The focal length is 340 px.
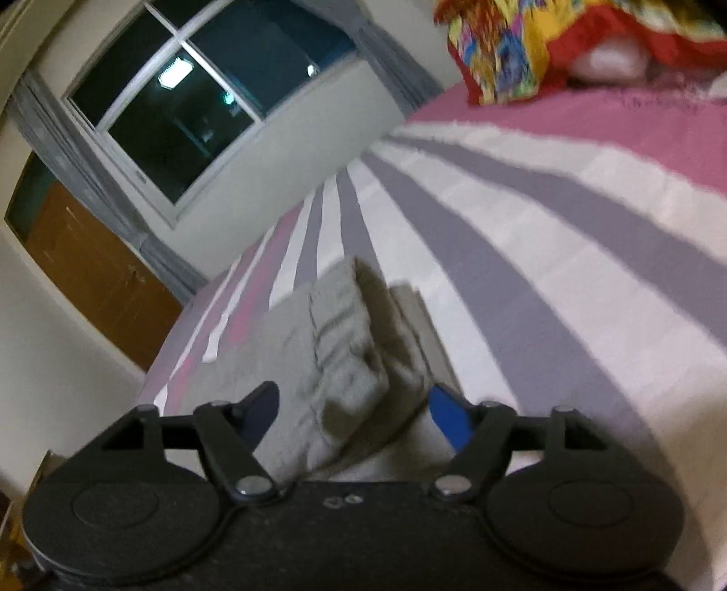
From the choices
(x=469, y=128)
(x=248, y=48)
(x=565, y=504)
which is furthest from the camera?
(x=248, y=48)

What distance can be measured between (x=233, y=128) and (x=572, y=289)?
2070mm

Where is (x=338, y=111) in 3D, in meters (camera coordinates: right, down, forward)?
(-0.136, -1.171, 1.690)

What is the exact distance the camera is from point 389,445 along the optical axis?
190mm

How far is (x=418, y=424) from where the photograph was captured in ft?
0.619

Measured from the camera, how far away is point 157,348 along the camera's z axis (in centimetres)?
212.3

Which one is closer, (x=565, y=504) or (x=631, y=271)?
(x=565, y=504)

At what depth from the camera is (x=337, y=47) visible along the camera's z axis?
5.013ft

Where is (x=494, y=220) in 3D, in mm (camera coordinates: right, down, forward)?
(126, -87, 292)

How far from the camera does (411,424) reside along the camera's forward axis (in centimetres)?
19.1

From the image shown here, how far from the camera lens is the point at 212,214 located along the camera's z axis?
1846 mm

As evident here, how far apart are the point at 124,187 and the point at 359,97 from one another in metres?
1.578

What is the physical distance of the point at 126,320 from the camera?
78.23 inches

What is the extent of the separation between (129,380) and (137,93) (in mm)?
2076

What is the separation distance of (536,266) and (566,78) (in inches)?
18.01

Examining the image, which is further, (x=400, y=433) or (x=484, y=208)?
(x=484, y=208)

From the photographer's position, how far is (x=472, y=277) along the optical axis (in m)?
0.256
